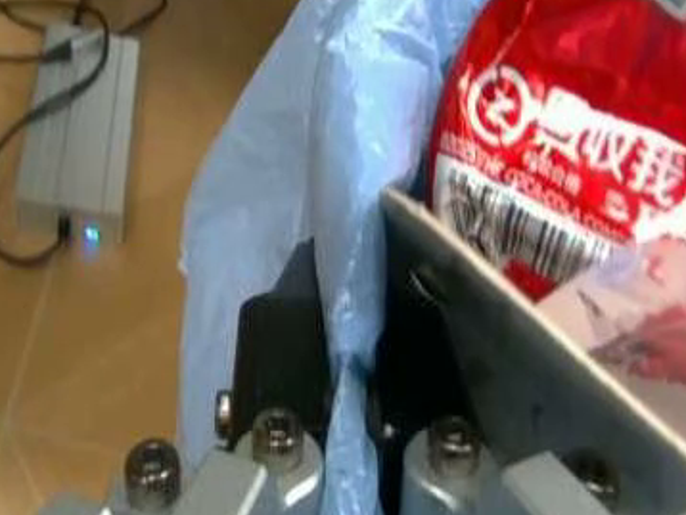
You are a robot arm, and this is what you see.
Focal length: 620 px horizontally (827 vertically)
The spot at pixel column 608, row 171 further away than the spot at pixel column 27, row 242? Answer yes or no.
no
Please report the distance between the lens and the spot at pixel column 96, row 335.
~28.4 inches
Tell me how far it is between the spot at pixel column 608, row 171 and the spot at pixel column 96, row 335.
~28.3 inches
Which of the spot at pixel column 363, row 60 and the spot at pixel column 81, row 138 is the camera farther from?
the spot at pixel column 81, row 138
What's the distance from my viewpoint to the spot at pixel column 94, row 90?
~32.5 inches
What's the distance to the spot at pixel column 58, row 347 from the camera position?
~27.5 inches
